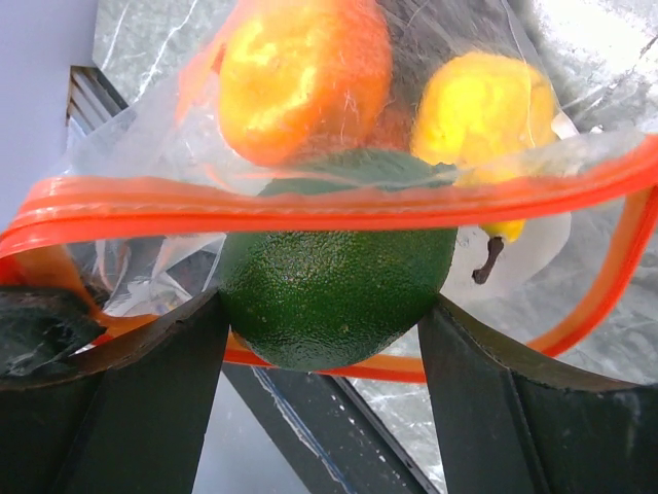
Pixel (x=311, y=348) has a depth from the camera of 11.9 centimetres.
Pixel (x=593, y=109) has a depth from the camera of 19.8 centimetres.
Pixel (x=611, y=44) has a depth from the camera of 18.9 centimetres.
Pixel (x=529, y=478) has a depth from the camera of 6.8 centimetres.
